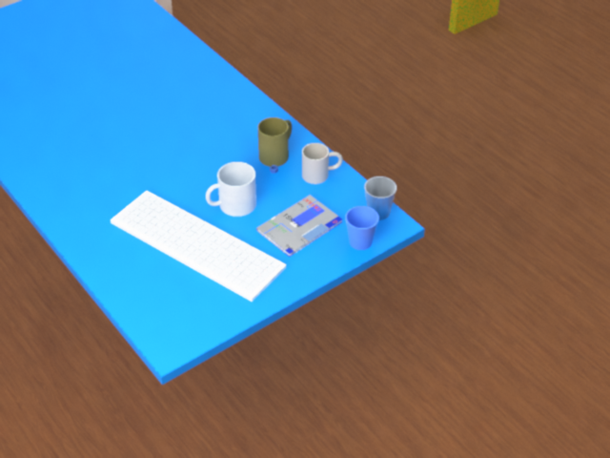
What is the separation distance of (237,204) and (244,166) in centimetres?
9.9

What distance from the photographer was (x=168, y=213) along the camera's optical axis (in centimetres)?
256.0

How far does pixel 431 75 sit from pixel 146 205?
2.101 meters

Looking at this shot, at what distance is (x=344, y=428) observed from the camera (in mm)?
3131

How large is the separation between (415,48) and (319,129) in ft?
2.260

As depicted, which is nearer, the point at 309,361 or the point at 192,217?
the point at 192,217

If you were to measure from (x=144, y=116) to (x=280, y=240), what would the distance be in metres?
0.614

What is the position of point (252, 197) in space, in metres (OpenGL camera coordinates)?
(-0.129, 0.076, -2.560)

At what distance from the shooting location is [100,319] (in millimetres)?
3434

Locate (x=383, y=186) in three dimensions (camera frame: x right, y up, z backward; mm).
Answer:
(192, 104, -2567)

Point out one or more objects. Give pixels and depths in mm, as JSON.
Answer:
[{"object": "mug", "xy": [317, 162], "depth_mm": 2612}, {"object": "cup", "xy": [380, 195], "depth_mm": 2583}]

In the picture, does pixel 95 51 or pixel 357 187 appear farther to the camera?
pixel 95 51

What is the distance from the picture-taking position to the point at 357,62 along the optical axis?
4.446m

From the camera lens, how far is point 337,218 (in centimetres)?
255.6

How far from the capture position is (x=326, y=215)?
2566 mm

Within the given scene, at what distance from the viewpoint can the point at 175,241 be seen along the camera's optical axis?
98.05 inches

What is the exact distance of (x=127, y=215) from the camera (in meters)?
2.555
